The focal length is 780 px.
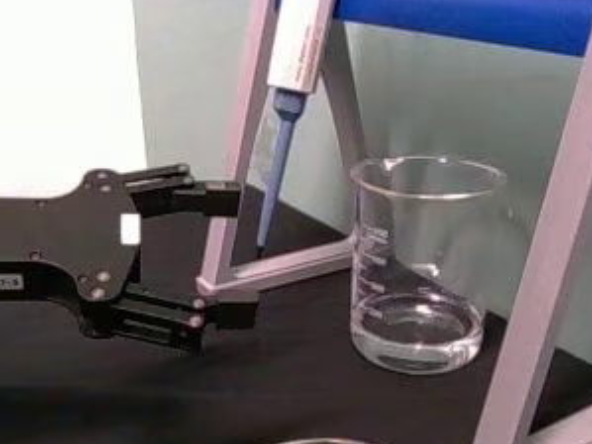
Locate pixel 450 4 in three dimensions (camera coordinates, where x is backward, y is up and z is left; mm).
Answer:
(-407, 108, -78)

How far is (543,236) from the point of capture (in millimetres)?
343

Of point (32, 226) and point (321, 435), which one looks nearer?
point (32, 226)

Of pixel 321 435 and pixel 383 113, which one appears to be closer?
pixel 321 435

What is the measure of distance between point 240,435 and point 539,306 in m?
0.175

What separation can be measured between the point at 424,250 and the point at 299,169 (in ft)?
1.040

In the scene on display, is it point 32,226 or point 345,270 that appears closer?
point 32,226

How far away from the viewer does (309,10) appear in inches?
18.69

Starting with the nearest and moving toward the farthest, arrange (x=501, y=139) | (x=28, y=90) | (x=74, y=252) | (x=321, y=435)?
(x=74, y=252) < (x=321, y=435) < (x=501, y=139) < (x=28, y=90)

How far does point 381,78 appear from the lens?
2.067 feet

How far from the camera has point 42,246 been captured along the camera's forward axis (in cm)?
33.8

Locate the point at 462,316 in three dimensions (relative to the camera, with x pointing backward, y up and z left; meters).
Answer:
(-0.476, -0.058, -0.102)

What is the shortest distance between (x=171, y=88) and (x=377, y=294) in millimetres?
586

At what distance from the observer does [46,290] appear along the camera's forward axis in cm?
34.1

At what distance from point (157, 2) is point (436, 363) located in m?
0.650

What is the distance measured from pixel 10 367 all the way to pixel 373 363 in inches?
9.01

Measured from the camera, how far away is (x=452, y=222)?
44.6 cm

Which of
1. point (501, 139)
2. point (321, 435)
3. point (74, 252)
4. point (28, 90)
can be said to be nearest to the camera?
point (74, 252)

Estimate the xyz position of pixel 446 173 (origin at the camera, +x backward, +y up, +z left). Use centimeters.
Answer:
(-51.5, 3.1, -9.8)

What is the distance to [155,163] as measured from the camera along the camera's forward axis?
1082 millimetres

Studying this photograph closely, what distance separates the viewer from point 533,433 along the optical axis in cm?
41.8

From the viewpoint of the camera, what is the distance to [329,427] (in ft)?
1.391

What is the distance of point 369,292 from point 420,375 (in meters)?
0.061
